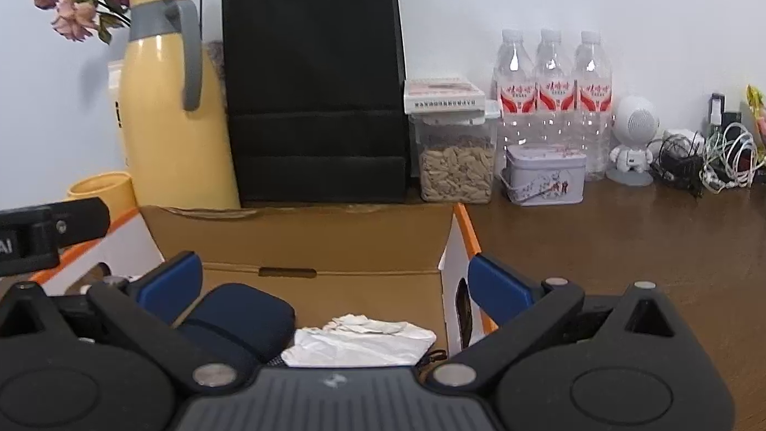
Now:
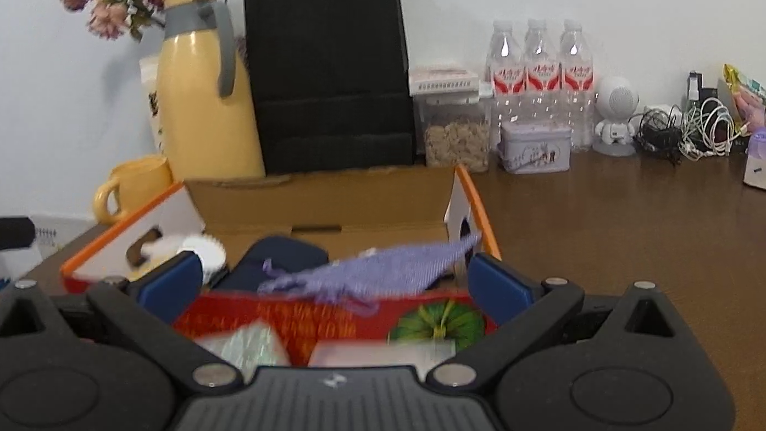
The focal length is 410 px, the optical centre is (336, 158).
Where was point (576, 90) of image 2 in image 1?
[592, 112]
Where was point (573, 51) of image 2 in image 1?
[590, 67]
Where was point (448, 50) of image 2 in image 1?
[450, 61]
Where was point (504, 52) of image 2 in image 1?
[513, 65]
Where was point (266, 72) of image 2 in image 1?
[243, 82]
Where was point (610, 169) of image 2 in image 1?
[625, 200]
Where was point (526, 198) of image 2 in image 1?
[534, 239]
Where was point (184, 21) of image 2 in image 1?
[150, 22]
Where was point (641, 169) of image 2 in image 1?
[658, 200]
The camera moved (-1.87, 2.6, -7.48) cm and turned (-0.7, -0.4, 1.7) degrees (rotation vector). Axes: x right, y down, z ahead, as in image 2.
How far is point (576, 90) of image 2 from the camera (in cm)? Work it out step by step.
Match in image 1: (592, 112)
Lens distortion: too large to triangulate
Estimated depth ≈ 58.3 cm
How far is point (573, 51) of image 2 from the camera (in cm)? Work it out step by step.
Match in image 1: (590, 67)
Lens distortion: too large to triangulate
Estimated depth ≈ 58.3 cm
